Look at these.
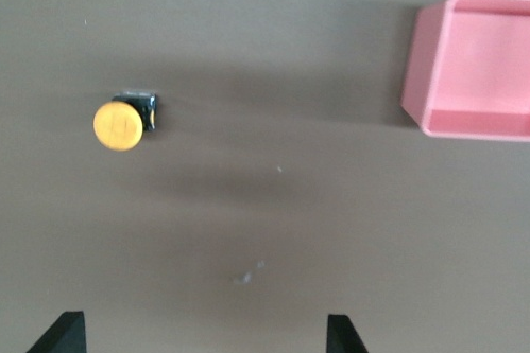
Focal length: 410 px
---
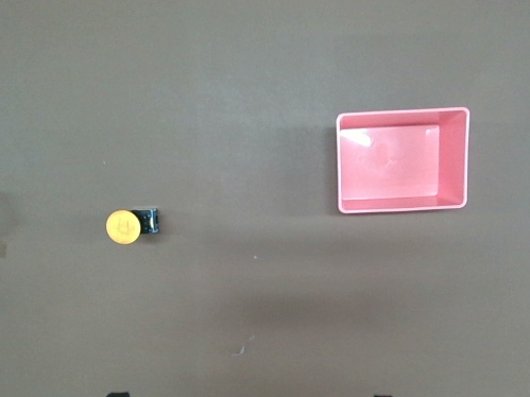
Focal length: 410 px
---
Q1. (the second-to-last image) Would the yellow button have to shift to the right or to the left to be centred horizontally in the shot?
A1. Right

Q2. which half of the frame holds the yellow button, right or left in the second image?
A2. Left

